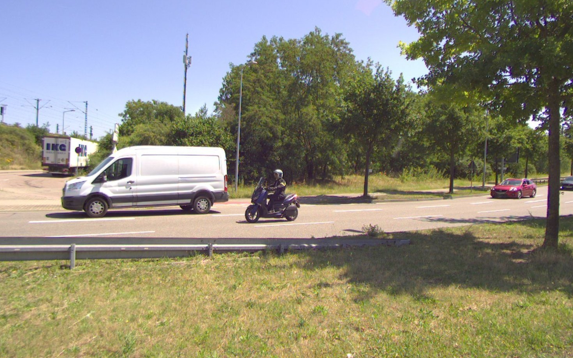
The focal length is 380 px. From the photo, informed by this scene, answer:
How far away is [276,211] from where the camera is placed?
41.7 feet

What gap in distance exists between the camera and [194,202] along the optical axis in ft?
47.6

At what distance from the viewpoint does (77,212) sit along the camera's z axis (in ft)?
41.7

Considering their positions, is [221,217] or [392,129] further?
[392,129]

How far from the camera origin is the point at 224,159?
15049 millimetres

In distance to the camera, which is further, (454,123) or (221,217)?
(454,123)

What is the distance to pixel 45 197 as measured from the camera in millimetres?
17779

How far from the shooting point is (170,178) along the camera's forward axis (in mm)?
13803

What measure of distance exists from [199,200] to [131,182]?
2602 millimetres

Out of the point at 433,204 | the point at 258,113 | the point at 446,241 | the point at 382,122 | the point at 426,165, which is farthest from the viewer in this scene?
the point at 426,165

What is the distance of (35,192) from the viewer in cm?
2025

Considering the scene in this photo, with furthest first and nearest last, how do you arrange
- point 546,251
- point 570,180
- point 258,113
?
1. point 570,180
2. point 258,113
3. point 546,251

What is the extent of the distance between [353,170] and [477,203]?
24262mm

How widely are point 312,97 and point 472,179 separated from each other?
23.9 m

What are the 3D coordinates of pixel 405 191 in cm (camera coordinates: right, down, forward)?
(880, 86, 2909)

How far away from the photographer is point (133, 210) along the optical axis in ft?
46.3

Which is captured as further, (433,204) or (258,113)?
(258,113)

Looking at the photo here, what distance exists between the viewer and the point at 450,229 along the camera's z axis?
32.7ft

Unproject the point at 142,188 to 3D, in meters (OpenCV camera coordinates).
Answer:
(-5.10, 0.30, 13.26)

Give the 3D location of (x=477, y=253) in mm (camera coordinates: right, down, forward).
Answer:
(3449, 1293, 7163)

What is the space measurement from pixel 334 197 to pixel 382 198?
10.5 ft

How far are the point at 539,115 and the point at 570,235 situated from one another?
10.4 feet

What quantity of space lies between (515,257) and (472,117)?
26457mm
